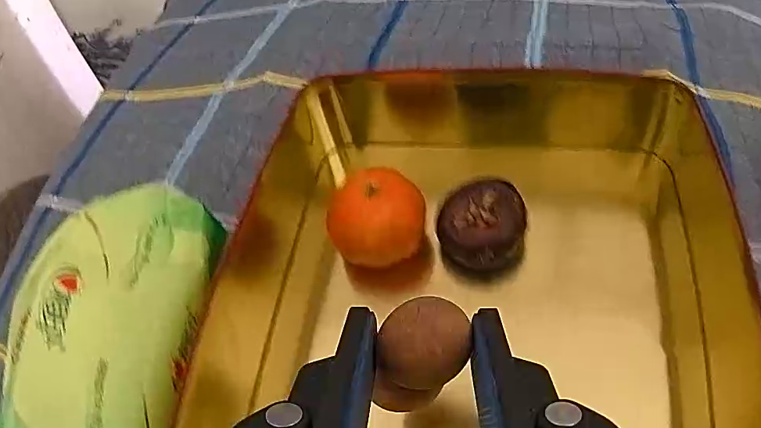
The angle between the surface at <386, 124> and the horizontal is 90 deg.
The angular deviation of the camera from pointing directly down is 39 deg.
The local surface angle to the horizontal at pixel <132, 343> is 34 deg.
